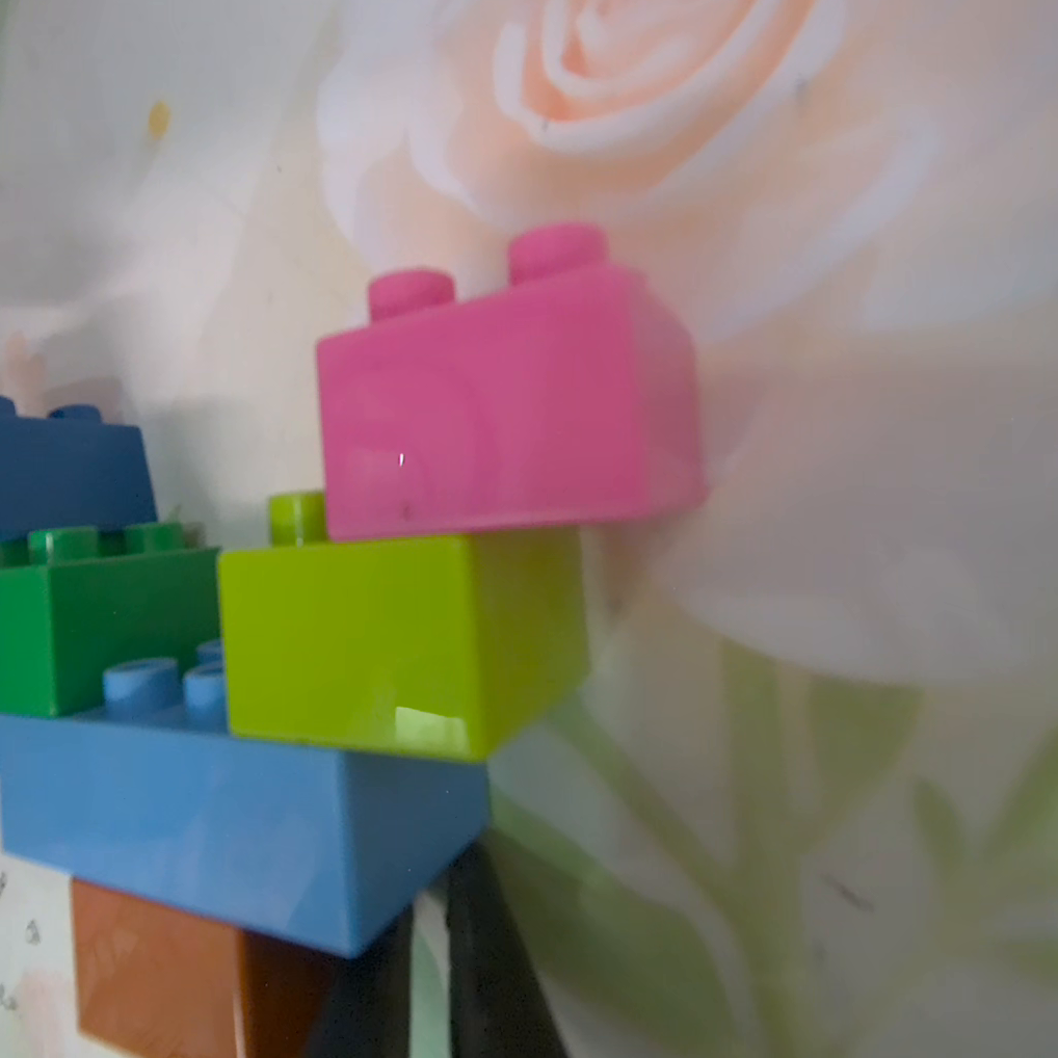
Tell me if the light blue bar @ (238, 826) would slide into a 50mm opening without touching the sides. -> Yes.
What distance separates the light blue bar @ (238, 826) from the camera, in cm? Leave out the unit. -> 7.9
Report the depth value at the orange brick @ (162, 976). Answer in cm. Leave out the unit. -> 8.6
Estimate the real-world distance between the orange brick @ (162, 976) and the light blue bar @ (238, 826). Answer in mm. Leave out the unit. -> 25
